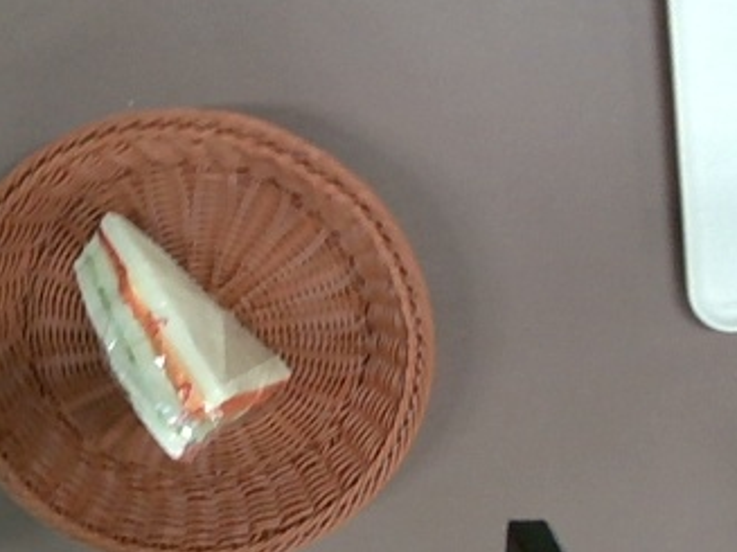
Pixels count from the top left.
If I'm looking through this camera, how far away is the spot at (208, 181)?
53.3 cm
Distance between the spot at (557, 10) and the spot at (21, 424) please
42.2 cm
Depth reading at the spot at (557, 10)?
52.8 cm
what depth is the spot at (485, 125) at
54.7 cm
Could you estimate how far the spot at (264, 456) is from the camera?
59.1 cm
